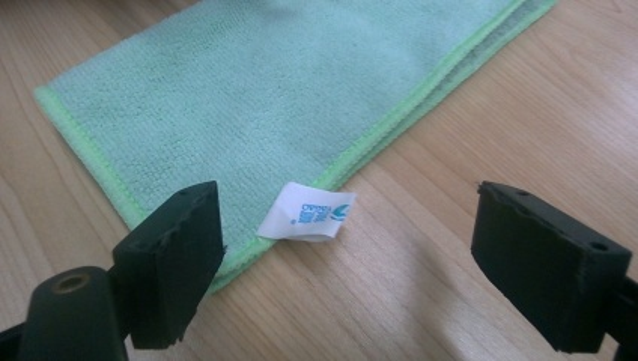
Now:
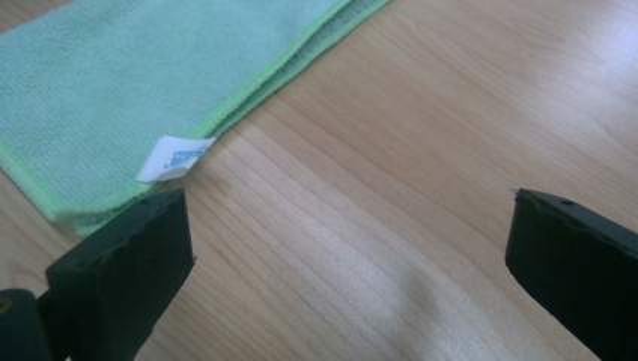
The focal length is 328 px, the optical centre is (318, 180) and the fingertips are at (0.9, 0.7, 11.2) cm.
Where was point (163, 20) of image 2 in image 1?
[280, 34]
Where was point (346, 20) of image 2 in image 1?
[489, 44]
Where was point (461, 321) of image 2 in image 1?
out of view
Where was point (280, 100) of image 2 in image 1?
[412, 139]
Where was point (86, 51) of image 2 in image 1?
[197, 67]
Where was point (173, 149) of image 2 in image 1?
[302, 201]
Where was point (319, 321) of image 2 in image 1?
out of view
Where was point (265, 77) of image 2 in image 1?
[403, 114]
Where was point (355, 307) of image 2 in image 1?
out of view
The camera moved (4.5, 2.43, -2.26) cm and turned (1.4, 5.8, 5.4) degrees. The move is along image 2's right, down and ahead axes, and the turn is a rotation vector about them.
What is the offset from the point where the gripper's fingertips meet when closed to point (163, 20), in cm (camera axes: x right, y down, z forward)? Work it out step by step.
Same point in image 1: (280, 34)
Lens distortion: small
Without the rotation = (280, 34) rotated by (-1.4, -5.8, -5.4) degrees = (233, 47)
Disparity in x = 233 − 163 = 70 px
Pixels from centre = 233 − 318 = -85 px
Depth = (focal length × move right − pixels from centre × move ahead) ÷ disparity = (328 × 4.5 − (-85) × (-2.26)) ÷ 70 = (1476 − 192.1) ÷ 70 = 1283.9 ÷ 70 = 18.3 cm
Right of the camera ≈ -8.8 cm
Down from the camera ≈ -9.1 cm
Offset = (right, down, depth) − fingertips = (-8.8, -9.1, 18.3) − (0.9, 0.7, 11.2) = (-9.7, -9.8, 7.1) cm
Between the fingers? no
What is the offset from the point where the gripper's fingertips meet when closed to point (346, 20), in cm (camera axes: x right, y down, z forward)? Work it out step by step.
Same point in image 1: (489, 44)
Lens distortion: small
Without the rotation = (489, 44) rotated by (-1.4, -5.8, -5.4) degrees = (435, 46)
Disparity in x = 435 − 346 = 89 px
Pixels from centre = 435 − 318 = 117 px
Depth = (focal length × move right − pixels from centre × move ahead) ÷ disparity = (328 × 4.5 − 117 × (-2.26)) ÷ 89 = (1476 − (-264.42)) ÷ 89 = 1740.42 ÷ 89 = 19.6 cm
Right of the camera = (x − centre x) × depth ÷ focal length = (346 − 318) × 19.6 ÷ 328 = 1.7 cm
Down from the camera = (y − centre y) × depth ÷ focal length = (20 − 180) × 19.6 ÷ 328 = -9.6 cm
Offset = (right, down, depth) − fingertips = (1.7, -9.6, 19.6) − (0.9, 0.7, 11.2) = (0.8, -10.3, 8.4) cm
Between the fingers? no
